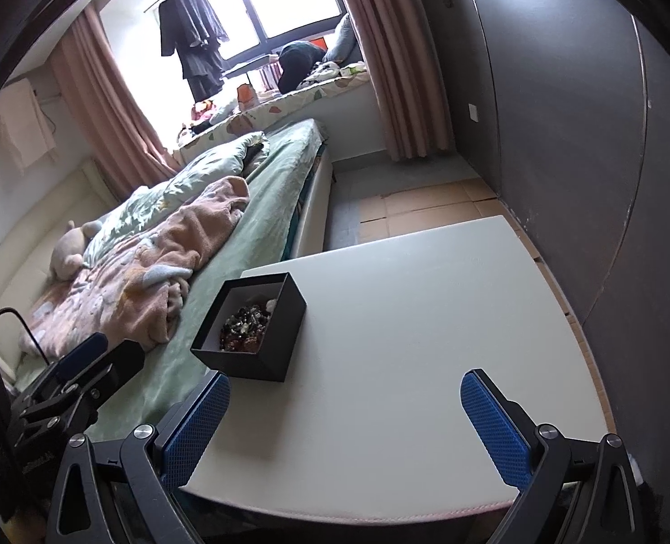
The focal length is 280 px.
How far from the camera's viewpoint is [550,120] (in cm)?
50.6

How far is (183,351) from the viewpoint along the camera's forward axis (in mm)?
367

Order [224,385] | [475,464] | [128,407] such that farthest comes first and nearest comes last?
[128,407], [475,464], [224,385]

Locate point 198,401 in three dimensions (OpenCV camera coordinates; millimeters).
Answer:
(-49, 45, 82)

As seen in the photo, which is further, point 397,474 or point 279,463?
point 279,463

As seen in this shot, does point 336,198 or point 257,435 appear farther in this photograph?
point 336,198

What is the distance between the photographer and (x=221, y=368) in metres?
0.29

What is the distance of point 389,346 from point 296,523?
0.660 feet

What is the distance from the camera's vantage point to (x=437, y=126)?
142.0 cm

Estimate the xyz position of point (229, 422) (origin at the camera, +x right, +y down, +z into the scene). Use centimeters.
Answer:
(-11.8, 16.3, 25.8)

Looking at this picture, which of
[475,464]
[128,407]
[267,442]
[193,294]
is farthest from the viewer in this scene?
[193,294]

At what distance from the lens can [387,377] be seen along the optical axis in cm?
24.9

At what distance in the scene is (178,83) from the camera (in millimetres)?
1773

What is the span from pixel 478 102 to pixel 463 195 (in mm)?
470

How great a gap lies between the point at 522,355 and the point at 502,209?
3.454ft

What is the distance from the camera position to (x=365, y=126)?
5.160 ft

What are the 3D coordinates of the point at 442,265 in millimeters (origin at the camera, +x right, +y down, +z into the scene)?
(134, -9, 328)

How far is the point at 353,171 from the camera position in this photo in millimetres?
1754

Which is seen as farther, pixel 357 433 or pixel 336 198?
pixel 336 198

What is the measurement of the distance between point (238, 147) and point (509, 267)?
0.97 metres

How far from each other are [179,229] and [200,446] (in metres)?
0.60

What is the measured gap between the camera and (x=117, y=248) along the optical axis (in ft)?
2.77

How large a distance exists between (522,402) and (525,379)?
23 millimetres
